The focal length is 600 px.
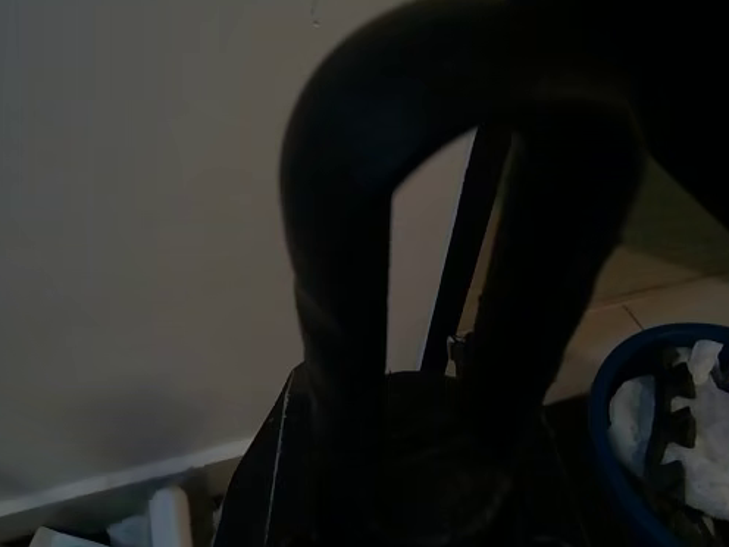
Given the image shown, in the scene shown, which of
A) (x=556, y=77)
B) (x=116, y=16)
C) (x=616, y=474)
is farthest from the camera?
(x=616, y=474)

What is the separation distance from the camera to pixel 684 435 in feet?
1.75

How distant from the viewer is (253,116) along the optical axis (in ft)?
1.28

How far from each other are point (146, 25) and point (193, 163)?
97 millimetres

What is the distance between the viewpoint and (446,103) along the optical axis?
0.05 metres

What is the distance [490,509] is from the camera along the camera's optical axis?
0.07 m

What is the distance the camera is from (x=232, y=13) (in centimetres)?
33.9

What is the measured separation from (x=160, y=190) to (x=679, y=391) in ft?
1.62

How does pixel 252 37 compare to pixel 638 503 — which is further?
pixel 638 503

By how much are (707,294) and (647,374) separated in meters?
0.40

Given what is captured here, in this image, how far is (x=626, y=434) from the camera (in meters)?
0.54

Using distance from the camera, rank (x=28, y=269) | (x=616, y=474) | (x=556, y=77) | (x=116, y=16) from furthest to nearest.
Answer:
(x=616, y=474) > (x=28, y=269) > (x=116, y=16) > (x=556, y=77)

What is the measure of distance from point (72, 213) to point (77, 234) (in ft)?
0.06

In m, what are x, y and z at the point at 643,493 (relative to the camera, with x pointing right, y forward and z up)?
(0.246, 0.530, -0.194)

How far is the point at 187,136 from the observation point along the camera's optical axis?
1.262 ft

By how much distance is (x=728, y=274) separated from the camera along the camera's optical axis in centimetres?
93.7

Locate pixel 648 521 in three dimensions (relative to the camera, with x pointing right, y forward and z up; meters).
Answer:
(0.237, 0.501, -0.206)

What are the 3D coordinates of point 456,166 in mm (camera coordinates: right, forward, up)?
(74, 475, 86)

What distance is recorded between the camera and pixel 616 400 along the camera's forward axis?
555 mm

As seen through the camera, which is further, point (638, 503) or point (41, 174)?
point (638, 503)

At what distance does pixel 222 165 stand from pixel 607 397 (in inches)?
15.88

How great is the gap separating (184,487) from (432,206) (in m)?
0.45

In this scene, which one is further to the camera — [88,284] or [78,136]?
[88,284]
